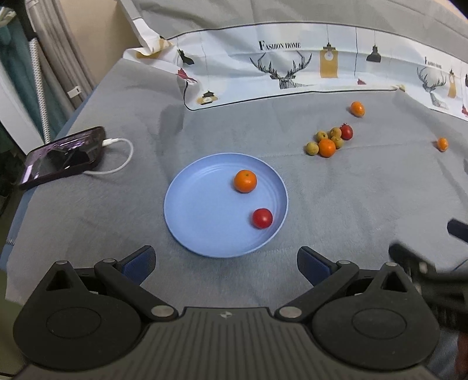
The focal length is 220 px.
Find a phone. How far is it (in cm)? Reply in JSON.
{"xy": [61, 158], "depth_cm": 23.0}
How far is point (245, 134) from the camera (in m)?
0.458
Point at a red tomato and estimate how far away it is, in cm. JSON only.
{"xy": [262, 218], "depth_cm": 31.5}
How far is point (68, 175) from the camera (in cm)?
22.6
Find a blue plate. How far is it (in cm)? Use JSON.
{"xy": [199, 228], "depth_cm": 33.2}
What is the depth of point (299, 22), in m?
0.442
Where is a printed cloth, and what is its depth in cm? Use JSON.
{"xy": [292, 64], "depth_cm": 54.3}
